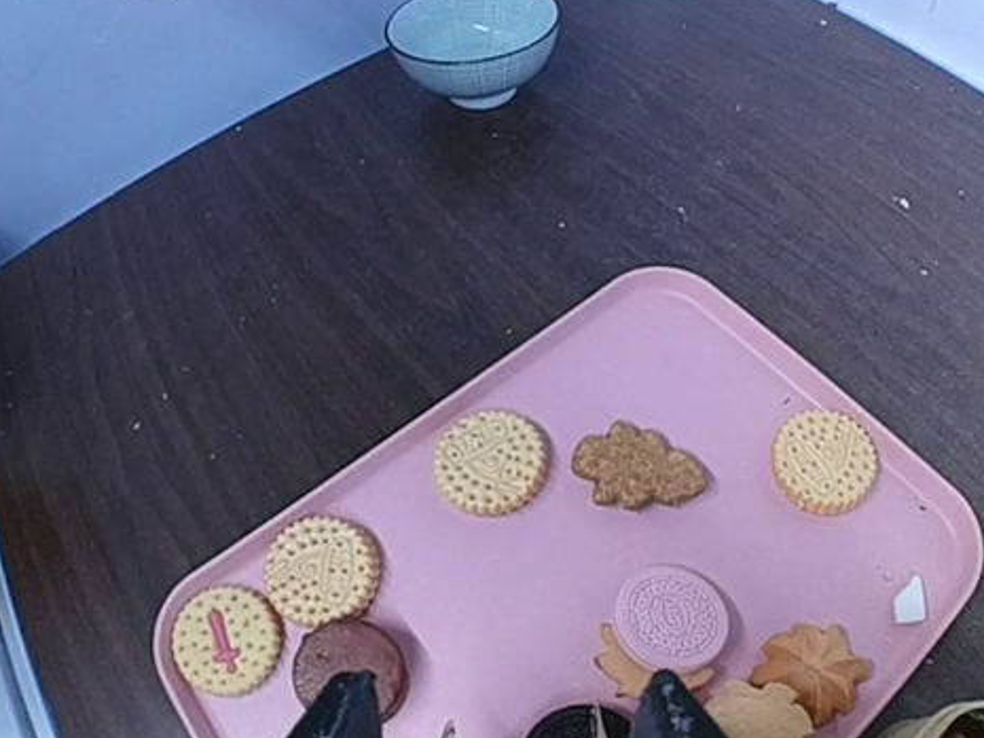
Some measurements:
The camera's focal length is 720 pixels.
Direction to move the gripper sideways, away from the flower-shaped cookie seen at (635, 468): left.
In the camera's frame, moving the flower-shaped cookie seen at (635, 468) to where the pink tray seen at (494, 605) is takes 2 inches left, 2 inches down and 1 inch back.
